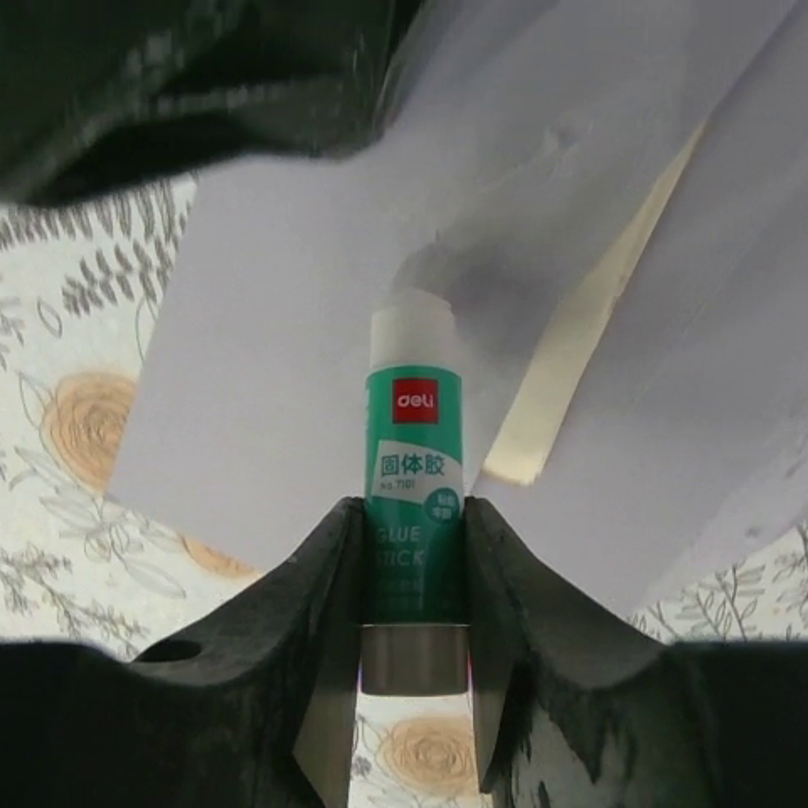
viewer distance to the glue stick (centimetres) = 12.3
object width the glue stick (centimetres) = 1.8
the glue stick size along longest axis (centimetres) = 7.6
